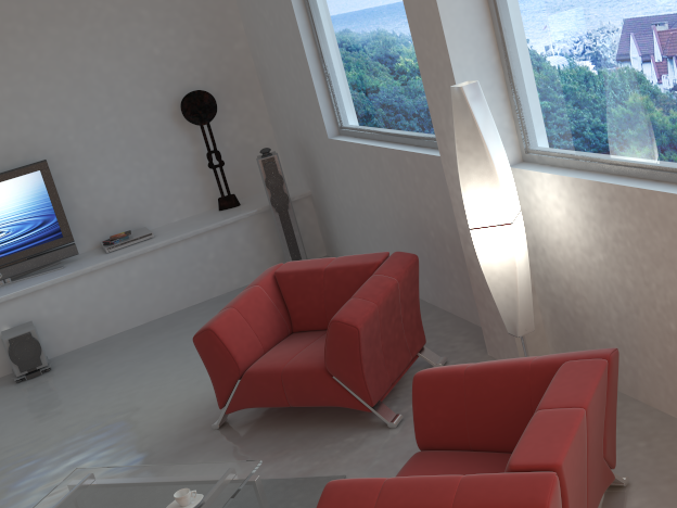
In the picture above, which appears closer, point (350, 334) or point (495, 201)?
point (495, 201)

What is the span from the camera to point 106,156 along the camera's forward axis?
28.7 ft

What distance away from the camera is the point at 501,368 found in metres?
4.10

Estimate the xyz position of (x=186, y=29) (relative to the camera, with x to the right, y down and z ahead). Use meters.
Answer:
(-1.40, -2.06, 8.82)

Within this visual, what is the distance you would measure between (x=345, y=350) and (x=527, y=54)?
1873 mm

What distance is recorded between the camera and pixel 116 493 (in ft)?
16.1

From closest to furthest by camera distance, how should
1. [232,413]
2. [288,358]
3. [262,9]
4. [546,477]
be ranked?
1. [546,477]
2. [288,358]
3. [232,413]
4. [262,9]

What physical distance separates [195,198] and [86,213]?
100cm

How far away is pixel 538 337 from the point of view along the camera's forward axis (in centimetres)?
562

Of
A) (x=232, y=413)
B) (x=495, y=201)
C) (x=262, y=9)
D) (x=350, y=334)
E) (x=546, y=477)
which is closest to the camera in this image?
(x=546, y=477)

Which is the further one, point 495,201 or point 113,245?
point 113,245

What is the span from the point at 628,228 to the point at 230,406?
2.66 metres

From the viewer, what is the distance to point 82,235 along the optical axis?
880 centimetres

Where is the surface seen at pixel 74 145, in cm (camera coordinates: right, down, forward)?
(-234, -96, 864)

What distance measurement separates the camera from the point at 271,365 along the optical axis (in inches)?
224

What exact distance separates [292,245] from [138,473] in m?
3.77

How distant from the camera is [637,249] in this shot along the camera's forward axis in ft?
14.7

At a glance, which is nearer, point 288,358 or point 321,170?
point 288,358

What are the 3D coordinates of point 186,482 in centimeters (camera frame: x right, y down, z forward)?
(-74, 112, 481)

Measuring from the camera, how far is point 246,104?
915 cm

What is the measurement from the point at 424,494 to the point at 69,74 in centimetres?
629

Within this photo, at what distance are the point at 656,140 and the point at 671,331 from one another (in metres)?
0.91

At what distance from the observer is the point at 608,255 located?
4739 millimetres
